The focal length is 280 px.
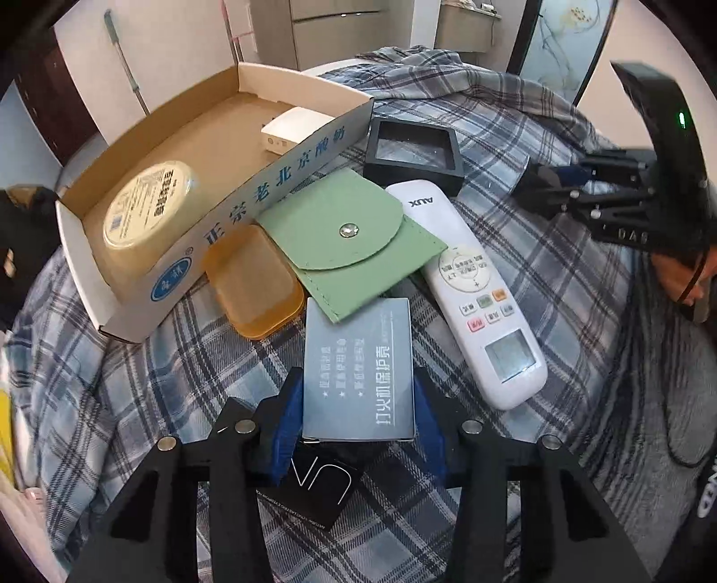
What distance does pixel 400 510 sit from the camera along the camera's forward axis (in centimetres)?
10.2

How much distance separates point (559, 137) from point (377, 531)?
0.420 meters

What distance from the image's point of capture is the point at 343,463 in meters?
0.099

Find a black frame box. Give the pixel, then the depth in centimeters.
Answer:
(414, 154), 19.4 centimeters

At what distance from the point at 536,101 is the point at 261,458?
41.5 centimetres

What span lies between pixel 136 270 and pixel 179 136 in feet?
0.612

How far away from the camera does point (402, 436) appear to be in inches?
3.87

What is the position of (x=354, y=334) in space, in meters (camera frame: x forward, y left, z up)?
(0.115, 0.002, -0.013)

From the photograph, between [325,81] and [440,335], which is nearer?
[440,335]

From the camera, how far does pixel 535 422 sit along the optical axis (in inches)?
4.52

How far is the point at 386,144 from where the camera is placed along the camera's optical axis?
0.199 meters

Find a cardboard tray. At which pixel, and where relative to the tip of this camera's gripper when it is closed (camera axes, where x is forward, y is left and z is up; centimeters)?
(268, 179), offset (1.2, 5.2, 10.6)

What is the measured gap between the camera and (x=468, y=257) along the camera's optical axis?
136mm

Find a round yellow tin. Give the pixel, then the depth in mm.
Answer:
(148,206), 108 mm

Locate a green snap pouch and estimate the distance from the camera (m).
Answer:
(350, 242), 0.134 m

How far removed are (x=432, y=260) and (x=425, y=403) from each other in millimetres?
74

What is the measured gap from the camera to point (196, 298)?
142mm

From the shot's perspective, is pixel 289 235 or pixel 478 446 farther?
pixel 289 235

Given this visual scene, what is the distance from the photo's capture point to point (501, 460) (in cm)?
5.8

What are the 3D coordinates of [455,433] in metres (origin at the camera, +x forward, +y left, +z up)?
(0.074, -0.030, -0.040)

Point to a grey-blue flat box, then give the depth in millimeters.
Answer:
(358, 363), 110 millimeters

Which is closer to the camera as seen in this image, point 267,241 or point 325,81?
point 267,241

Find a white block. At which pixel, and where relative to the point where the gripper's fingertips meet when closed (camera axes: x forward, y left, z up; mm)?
(291, 130), offset (41, 49, 162)
